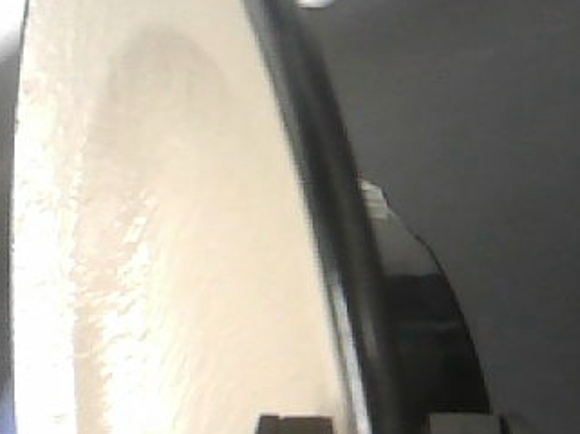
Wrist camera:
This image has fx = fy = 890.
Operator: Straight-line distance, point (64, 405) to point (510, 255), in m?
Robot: 0.217
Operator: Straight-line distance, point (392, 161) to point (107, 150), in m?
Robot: 0.284
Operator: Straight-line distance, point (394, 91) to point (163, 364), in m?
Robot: 0.329
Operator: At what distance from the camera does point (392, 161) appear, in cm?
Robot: 48.3
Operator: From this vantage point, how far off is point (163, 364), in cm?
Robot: 21.1
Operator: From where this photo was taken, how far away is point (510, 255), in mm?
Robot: 393
